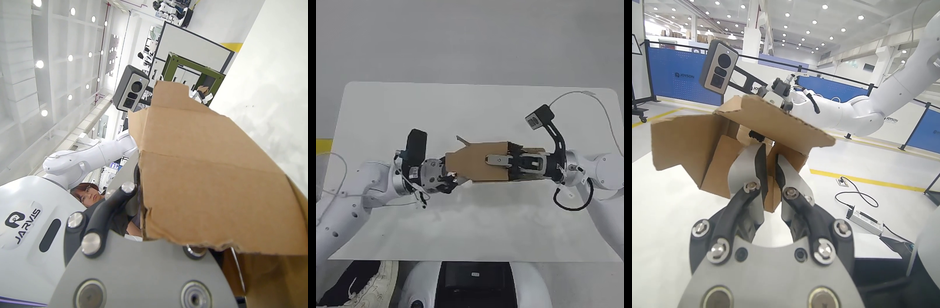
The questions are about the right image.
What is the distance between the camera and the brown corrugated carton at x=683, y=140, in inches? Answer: Approx. 3.4 in
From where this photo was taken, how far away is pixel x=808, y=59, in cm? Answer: Approx. 616.6 cm
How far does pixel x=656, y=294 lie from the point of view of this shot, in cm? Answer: Approx. 16.3 cm
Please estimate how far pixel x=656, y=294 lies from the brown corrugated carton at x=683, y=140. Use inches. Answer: Approx. 10.4 in
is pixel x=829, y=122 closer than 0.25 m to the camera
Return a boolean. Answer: False
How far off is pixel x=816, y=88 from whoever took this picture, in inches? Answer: Approx. 109.3 in
